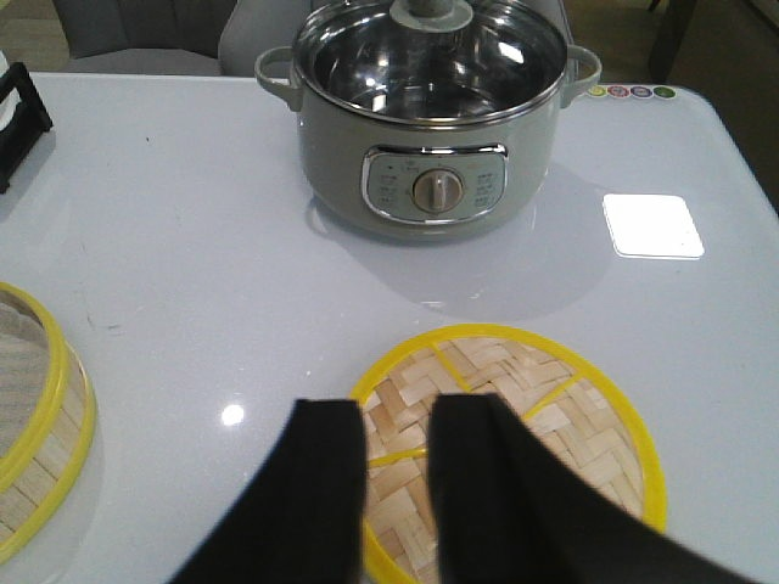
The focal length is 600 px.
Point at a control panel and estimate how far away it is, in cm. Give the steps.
Pixel: (435, 185)
Edges: (362, 185), (505, 183)
Size in pixels = √((505 - 362)² + (185 - 183)²) = 143 px
Real size ≈ 12.0 cm
Depth = focal length × real size / size in pixels = 600 × 12.0 / 143 = 50.3 cm
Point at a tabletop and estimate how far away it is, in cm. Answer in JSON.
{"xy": [184, 243], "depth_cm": 56.5}
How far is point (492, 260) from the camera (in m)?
0.56
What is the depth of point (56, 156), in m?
0.65
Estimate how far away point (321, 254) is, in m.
0.56
